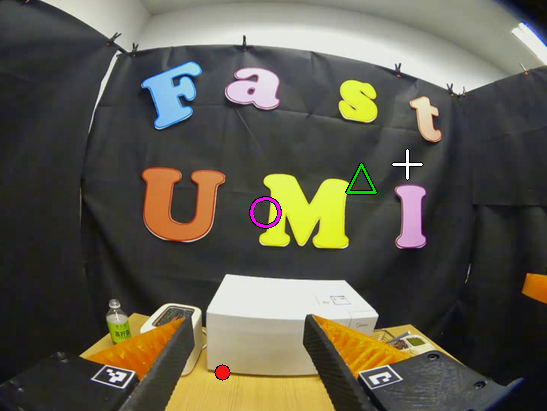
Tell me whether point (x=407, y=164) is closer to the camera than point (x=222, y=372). no
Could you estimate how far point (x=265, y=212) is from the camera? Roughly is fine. roughly 33 inches
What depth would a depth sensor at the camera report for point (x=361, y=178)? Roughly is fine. roughly 35 inches
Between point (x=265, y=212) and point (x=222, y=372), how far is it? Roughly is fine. roughly 23 inches
